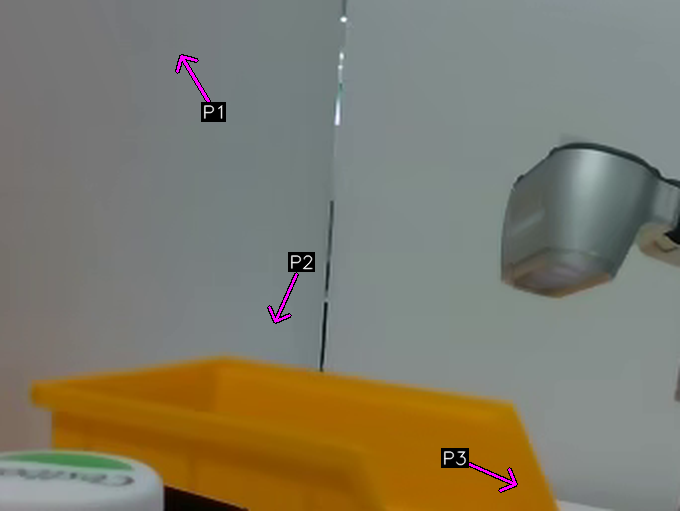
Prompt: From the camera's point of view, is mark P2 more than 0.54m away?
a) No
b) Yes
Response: b

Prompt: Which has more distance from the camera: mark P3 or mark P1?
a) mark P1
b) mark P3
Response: a

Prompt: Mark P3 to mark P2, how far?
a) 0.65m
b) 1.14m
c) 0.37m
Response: c

